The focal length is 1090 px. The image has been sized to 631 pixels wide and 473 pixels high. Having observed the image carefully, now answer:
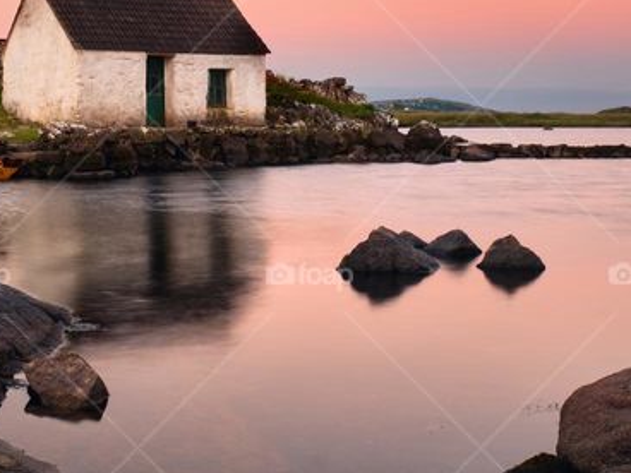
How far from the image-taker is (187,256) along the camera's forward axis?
74.6 ft

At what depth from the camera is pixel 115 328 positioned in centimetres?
1537

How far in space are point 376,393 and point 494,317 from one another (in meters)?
5.21

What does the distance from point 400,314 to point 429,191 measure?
938 inches

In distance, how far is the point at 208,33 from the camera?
5027 cm

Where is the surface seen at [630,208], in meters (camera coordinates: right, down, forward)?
(10.41, -0.92, 36.76)

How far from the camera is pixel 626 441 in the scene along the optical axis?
28.5 ft

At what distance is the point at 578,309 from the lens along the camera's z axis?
18.3 m

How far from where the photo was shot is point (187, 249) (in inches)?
933

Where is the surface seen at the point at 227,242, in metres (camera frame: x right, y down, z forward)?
(-2.04, 0.14, 25.10)

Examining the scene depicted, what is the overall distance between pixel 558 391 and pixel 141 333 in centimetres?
578

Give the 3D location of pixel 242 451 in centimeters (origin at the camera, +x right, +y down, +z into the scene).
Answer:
(-67, 198, 997)

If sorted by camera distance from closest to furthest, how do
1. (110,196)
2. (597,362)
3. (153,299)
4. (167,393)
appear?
1. (167,393)
2. (597,362)
3. (153,299)
4. (110,196)

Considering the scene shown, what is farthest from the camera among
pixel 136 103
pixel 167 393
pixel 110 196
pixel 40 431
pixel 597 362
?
pixel 136 103

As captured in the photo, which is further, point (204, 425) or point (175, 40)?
point (175, 40)

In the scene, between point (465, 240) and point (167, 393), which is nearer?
point (167, 393)

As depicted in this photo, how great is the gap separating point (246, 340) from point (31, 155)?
27223mm

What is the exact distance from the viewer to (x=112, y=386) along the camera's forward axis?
39.3ft

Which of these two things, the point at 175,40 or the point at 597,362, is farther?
the point at 175,40

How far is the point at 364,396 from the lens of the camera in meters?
12.2

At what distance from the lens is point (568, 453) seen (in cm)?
933

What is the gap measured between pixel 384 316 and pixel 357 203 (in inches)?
716

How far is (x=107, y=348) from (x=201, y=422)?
350 cm
